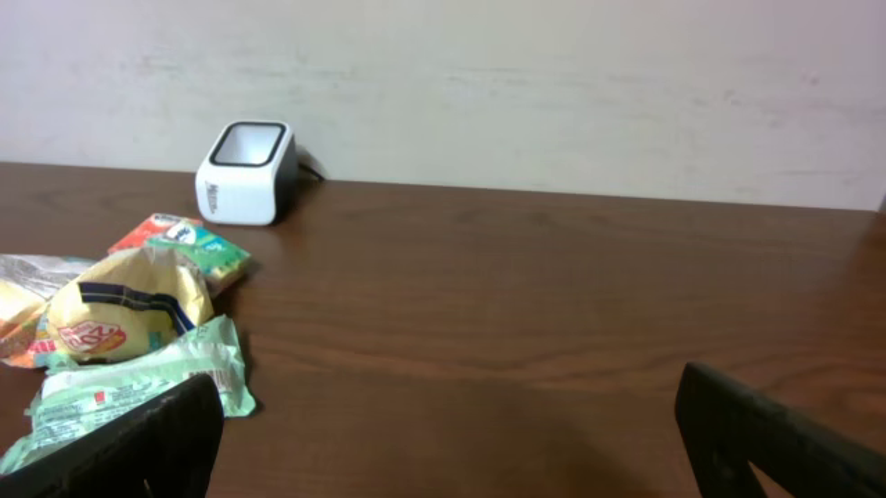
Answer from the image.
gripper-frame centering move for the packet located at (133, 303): 20 centimetres left, then 8 centimetres down
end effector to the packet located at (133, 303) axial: 18 centimetres
